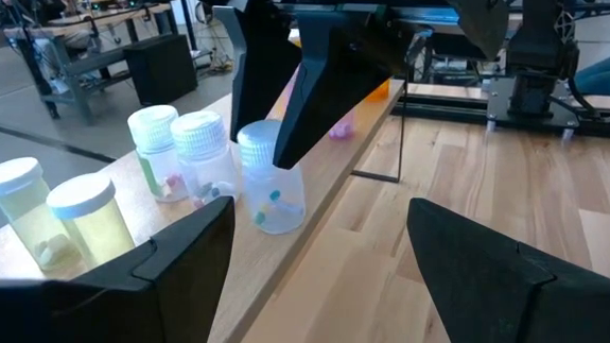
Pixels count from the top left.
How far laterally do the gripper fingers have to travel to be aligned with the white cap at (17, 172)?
Left 15.2 cm
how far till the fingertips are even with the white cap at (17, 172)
6.2 cm
